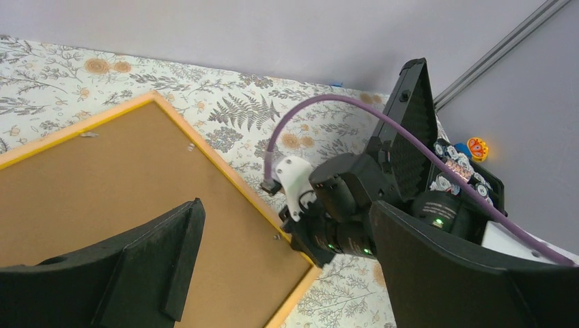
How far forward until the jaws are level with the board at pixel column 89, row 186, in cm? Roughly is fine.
17 cm.
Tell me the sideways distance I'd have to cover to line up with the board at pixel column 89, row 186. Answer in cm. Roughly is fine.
Left by 30 cm.
